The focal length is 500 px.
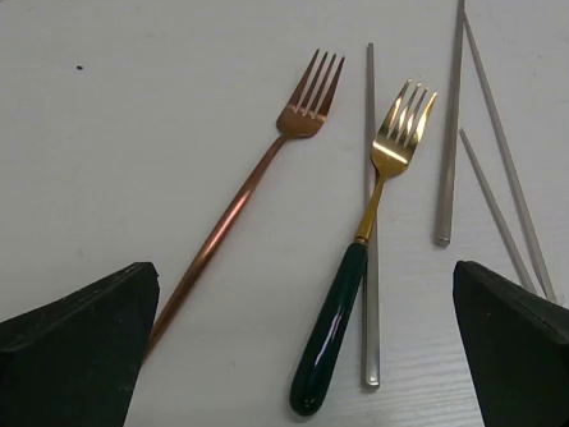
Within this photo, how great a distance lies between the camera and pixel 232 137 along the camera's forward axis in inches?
11.90

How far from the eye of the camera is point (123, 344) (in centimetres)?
13.0

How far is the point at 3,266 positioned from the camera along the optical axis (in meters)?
0.26

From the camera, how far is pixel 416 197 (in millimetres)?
271

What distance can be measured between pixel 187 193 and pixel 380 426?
0.15 metres

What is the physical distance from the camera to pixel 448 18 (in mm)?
361

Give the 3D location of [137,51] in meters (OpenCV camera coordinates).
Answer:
(-0.101, -0.111, 0.352)

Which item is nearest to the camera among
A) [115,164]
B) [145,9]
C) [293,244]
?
[293,244]

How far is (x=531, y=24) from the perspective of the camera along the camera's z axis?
1.161 feet

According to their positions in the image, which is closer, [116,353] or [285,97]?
[116,353]

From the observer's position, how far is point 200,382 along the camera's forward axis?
220 mm

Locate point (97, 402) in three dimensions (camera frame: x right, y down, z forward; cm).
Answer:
(-4.2, 4.3, 11.6)

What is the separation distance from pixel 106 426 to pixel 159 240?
0.15 m

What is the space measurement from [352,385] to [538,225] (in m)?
0.13

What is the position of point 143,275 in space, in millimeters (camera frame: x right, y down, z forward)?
(-40, 18, 145)

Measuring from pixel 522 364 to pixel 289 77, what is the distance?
10.54 inches

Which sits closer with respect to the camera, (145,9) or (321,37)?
(321,37)

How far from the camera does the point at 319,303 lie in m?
0.24

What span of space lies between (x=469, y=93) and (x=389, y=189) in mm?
98

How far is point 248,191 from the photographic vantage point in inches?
10.75

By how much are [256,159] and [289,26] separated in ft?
0.42

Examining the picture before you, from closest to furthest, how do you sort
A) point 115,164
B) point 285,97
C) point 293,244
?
point 293,244 < point 115,164 < point 285,97

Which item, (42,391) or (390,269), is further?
(390,269)
